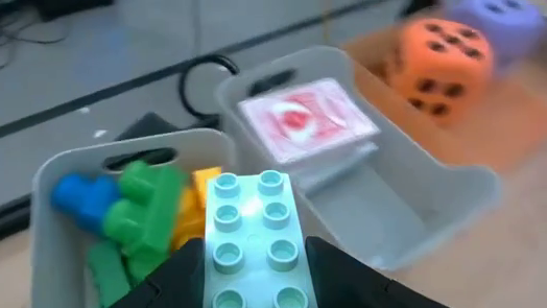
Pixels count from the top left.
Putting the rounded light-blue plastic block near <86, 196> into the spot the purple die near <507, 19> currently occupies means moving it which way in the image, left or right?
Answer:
Right
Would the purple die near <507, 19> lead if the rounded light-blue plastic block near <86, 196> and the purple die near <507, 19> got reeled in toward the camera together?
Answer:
No
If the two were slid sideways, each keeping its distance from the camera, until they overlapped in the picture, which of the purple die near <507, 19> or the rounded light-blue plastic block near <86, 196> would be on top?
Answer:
The rounded light-blue plastic block
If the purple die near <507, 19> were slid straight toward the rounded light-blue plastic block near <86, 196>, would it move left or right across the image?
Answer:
Left
